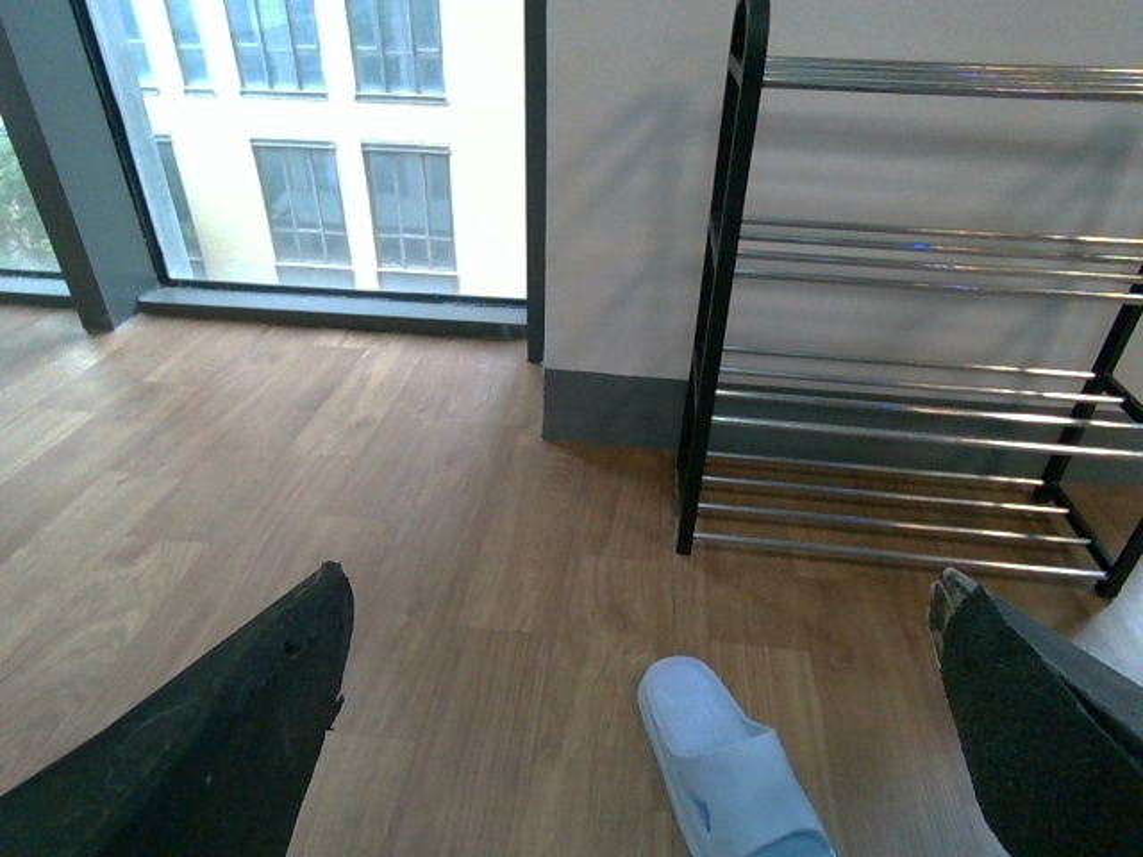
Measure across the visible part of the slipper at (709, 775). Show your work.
Real size ≈ 9.9 cm
Edge pixels: (671, 795), (780, 741)
Size in pixels = √((780 - 671)² + (795 - 741)²) = 122 px
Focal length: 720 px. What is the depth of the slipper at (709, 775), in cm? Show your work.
Distance from the camera = focal length × real size / size in pixels = 720 × 9.9 / 122 = 58.4 cm
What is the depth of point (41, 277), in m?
1.565
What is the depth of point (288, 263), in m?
1.627
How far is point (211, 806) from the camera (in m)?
0.068
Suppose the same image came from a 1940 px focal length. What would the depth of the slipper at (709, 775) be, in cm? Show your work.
Distance from the camera = focal length × real size / size in pixels = 1940 × 9.9 / 122 = 157.4 cm
